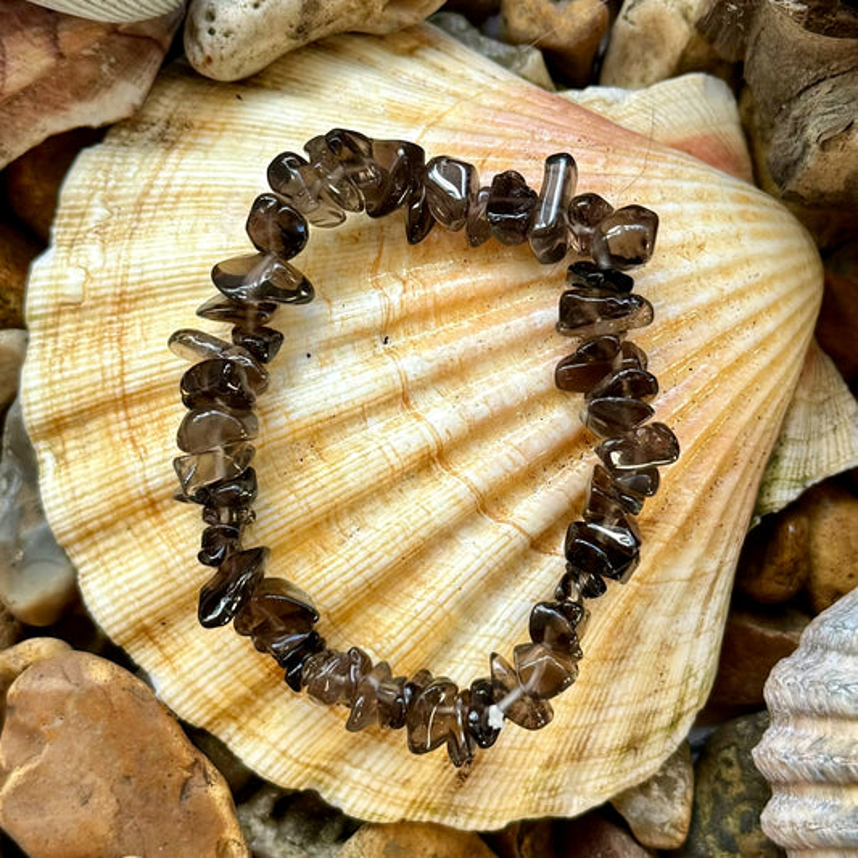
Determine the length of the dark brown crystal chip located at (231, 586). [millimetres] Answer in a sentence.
The real-world length of the dark brown crystal chip located at (231, 586) comes to approximately 12 millimetres.
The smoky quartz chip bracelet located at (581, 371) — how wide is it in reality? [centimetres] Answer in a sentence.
The smoky quartz chip bracelet located at (581, 371) is approximately 6.2 centimetres in width.
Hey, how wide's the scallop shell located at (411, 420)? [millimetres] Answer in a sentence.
The real width of the scallop shell located at (411, 420) is roughly 104 millimetres.
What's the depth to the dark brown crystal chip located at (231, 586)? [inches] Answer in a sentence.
Along the camera's viewing axis, the dark brown crystal chip located at (231, 586) is 6.8 inches out.
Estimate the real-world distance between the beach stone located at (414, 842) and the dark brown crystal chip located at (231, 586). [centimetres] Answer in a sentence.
The beach stone located at (414, 842) and the dark brown crystal chip located at (231, 586) are 4.1 centimetres apart.
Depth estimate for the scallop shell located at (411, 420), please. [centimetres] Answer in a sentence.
The range from the camera to the scallop shell located at (411, 420) is 17.9 centimetres.
